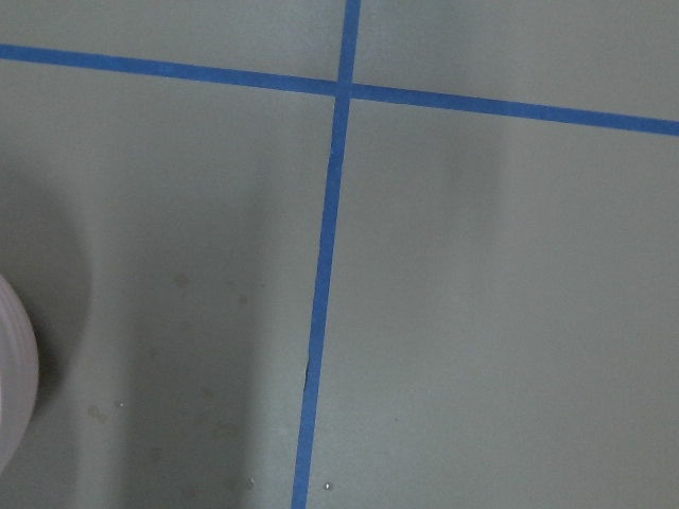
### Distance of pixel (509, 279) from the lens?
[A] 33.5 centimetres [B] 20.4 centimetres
[A]

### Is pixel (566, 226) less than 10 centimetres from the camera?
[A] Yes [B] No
[B]

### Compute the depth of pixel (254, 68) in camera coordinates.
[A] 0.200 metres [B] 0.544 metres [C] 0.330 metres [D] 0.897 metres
[C]

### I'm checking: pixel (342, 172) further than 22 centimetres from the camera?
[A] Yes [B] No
[A]

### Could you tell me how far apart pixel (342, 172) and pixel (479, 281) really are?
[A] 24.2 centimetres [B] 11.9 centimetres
[B]

